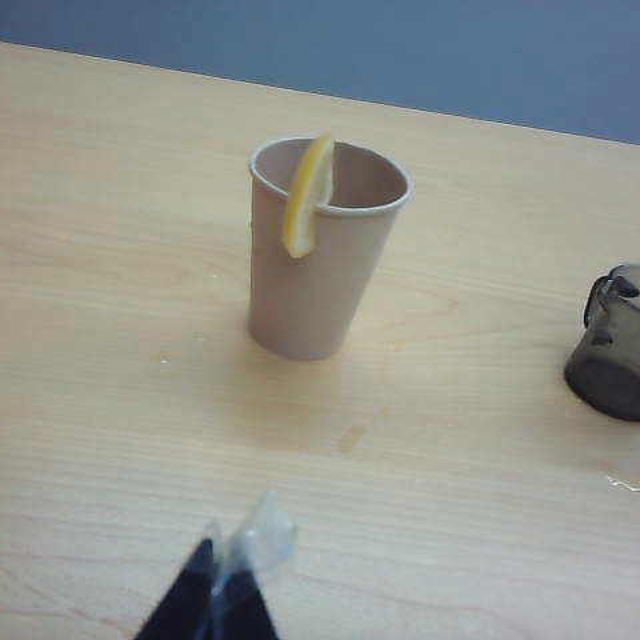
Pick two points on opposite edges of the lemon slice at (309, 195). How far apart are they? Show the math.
Physical size: about 4.7 cm
Endpoints: (293, 256), (326, 133)
Apparent size = sqrt((326 - 293)^2 + (256 - 133)^2) = 127 px
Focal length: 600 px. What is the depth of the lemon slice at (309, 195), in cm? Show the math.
Depth = focal length * physical size / apparent size = 600 * 4.7 / 127 = 22.2 cm
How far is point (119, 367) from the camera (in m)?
0.286
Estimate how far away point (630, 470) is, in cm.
28.4
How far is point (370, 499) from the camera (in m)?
0.248
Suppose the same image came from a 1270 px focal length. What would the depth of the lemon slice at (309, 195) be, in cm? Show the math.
Depth = focal length * physical size / apparent size = 1270 * 4.7 / 127 = 47.0 cm
